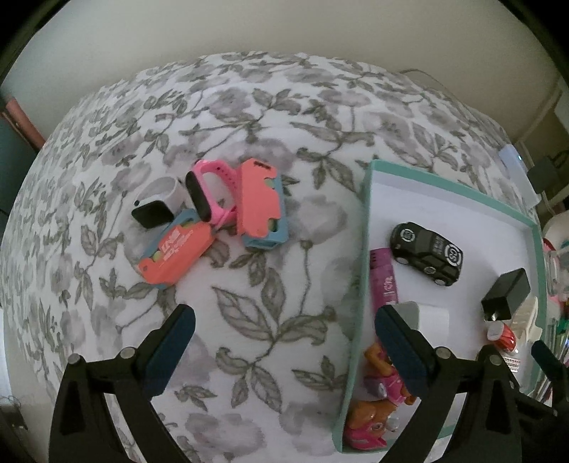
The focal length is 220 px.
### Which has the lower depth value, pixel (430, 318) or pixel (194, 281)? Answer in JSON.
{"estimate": "pixel (430, 318)"}

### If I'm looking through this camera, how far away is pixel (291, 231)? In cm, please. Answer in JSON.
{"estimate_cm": 17.8}

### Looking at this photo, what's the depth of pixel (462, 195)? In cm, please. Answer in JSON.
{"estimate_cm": 16.5}

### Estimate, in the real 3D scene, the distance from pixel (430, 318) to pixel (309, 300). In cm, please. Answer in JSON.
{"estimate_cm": 9.0}

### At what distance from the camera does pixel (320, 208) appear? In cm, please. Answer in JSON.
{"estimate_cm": 18.4}

